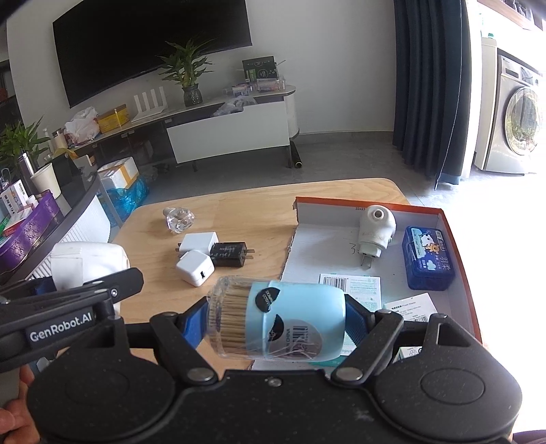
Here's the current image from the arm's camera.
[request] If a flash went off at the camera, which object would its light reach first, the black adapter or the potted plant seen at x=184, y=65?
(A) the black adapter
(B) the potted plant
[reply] A
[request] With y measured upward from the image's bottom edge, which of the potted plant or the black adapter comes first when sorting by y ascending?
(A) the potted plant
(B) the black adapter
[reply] B
